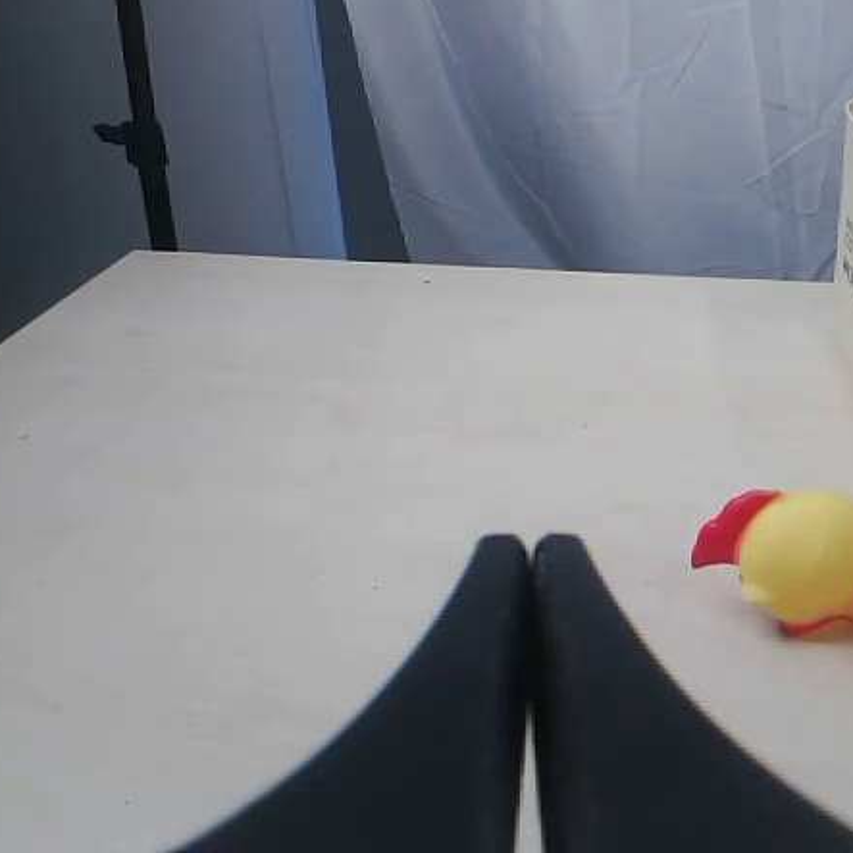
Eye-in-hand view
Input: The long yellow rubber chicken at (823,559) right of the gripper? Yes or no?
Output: Yes
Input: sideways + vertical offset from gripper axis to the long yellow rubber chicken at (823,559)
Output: The gripper should go 10.8 centimetres right and 12.4 centimetres down.
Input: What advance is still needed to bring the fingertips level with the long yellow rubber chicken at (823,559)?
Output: The long yellow rubber chicken at (823,559): 20.0 centimetres.
